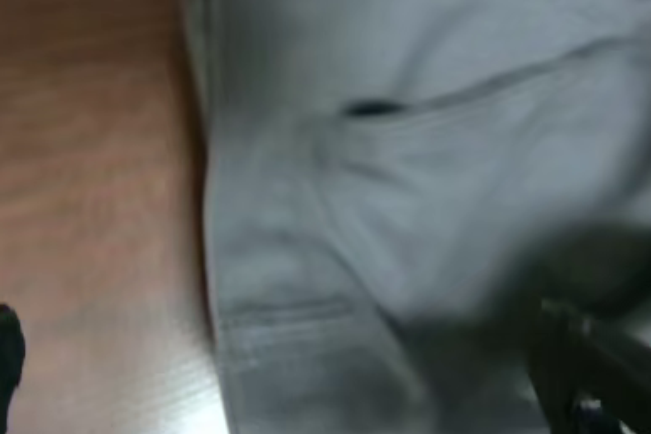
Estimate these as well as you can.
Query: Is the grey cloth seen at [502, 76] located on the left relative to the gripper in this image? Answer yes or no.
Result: no
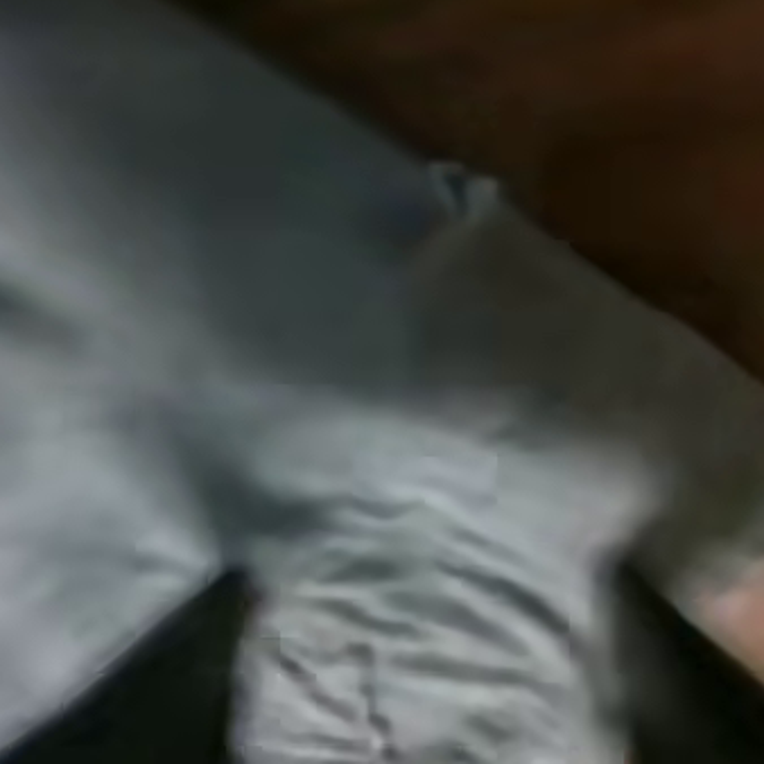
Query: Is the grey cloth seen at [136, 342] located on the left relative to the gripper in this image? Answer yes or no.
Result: yes
